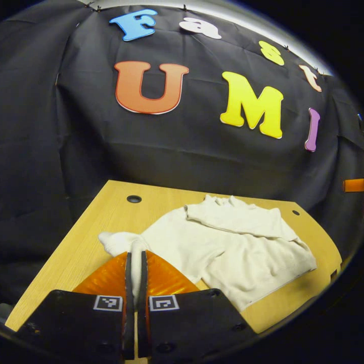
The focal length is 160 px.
Operator: How far back from the lens is the point at (48,214) in centimeters? Leave out the unit.
Robot: 51.9
Operator: Say whether the point at (176,142) sits closer to the lens than the point at (215,243) does. True or false?
Robot: False.
Operator: The point at (70,147) — depth in centimeters? Leave out the unit.
Robot: 55.0
Operator: I want to know how far the point at (105,196) is from the camera. (in centimeters) Leave out the unit.
Robot: 49.1
Operator: Looking at this photo, what's the depth of the point at (214,141) in centimeters? Leave out the unit.
Robot: 64.3
Operator: How much distance lies between the point at (89,170) and the point at (176,142), point to point in centimeters? Leave out the unit.
Robot: 40.1
Operator: Is distance camera to the point at (89,170) smaller than 90 cm? True or false?
Robot: True.
